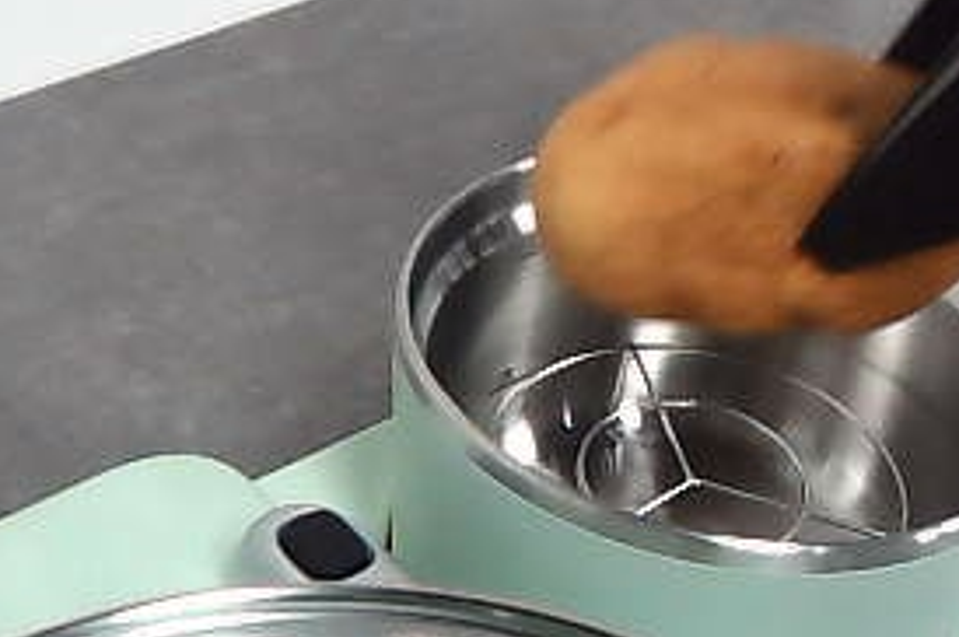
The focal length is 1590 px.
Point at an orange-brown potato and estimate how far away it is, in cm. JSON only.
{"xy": [684, 180], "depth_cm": 32.0}
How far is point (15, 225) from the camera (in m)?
0.636
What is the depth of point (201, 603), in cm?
20.1
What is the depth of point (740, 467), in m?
0.425
